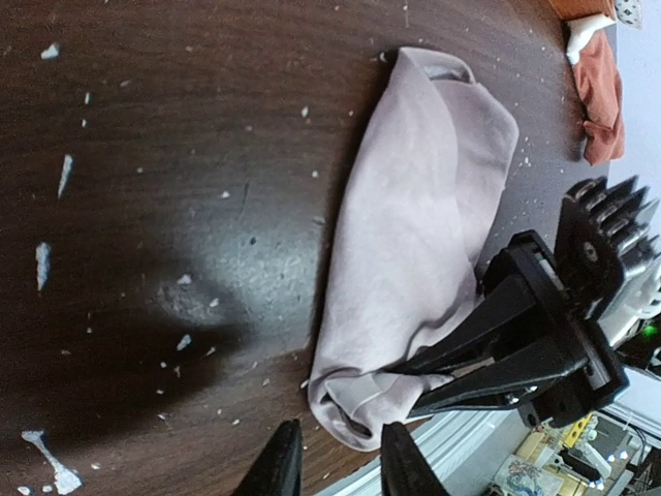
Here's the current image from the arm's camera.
| the cloth near x=426, y=185 L-R distance from jaws | 3.1 centimeters right. |
| approach-axis distance from fingertips to the cloth near x=426, y=185 | 6.8 centimeters. |
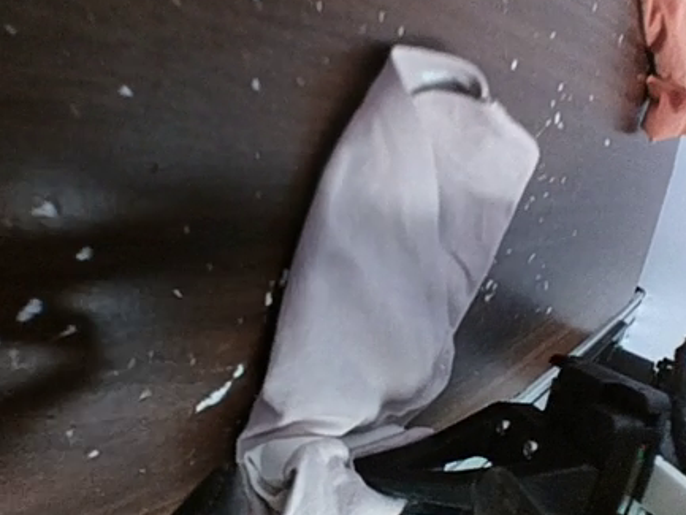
| the cloth near x=431, y=165 L-R distance from jaws | 1.9 centimeters right. |
| approach-axis distance from fingertips to the cloth near x=431, y=165 | 8.3 centimeters. |
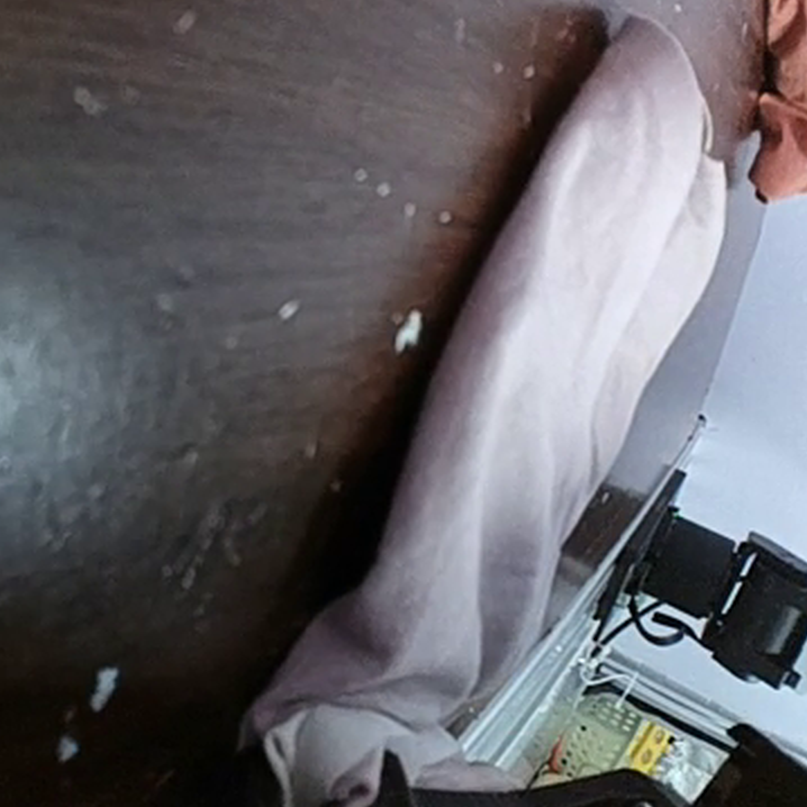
| the cloth near x=605, y=252 L-R distance from jaws | 4.4 centimeters right. |
| approach-axis distance from fingertips to the cloth near x=605, y=252 | 4.6 centimeters. |
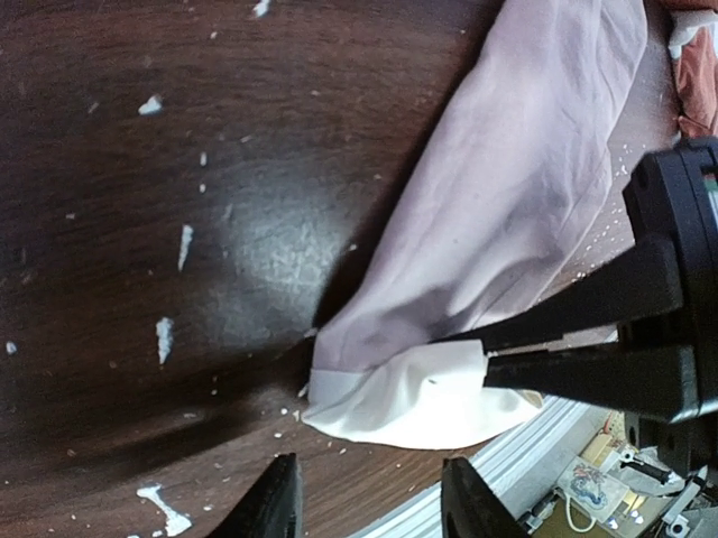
| the pink cloth near x=507, y=191 L-R distance from jaws | 4.5 centimeters right. |
| approach-axis distance from fingertips to the pink cloth near x=507, y=191 | 5.9 centimeters. |
